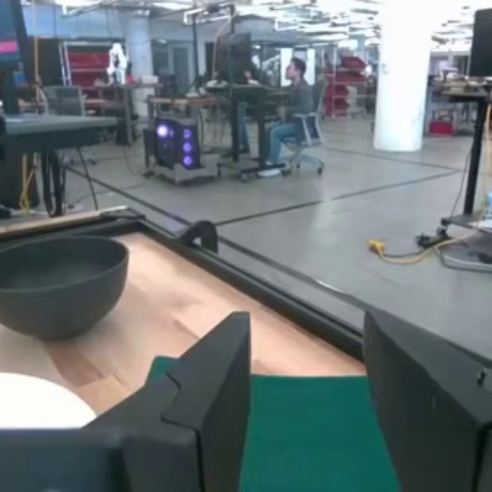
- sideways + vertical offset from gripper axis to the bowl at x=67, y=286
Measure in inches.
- 7.5 in to the left and 5.2 in down
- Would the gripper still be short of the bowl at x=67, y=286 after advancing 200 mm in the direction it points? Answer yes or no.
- Yes
